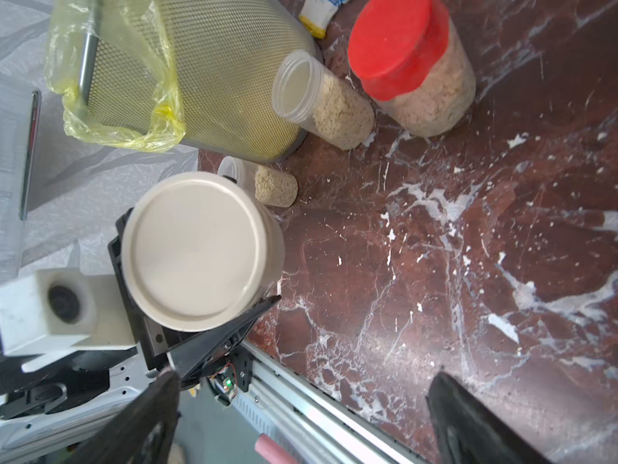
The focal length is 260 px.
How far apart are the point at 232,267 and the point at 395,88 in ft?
0.58

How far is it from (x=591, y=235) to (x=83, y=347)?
35.1cm

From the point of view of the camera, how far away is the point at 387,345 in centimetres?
31.8

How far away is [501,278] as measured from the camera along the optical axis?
24.6 cm

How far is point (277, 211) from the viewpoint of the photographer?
47.4cm

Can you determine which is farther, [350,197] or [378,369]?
[350,197]

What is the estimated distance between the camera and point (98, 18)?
0.682 feet

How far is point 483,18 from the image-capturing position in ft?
0.87

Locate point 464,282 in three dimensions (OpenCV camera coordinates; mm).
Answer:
(156, 47, 265)

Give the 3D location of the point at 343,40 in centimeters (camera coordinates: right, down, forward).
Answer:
(5.1, -26.5, 39.0)

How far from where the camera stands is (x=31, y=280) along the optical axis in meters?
0.11

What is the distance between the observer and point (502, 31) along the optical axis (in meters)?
0.26

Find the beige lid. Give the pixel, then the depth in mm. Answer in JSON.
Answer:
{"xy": [197, 248], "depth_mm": 139}

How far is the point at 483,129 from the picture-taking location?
0.26m

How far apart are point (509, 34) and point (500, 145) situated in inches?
3.82

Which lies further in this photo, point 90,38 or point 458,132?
point 458,132

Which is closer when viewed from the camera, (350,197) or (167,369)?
(167,369)

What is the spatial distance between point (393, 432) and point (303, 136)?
39.9cm
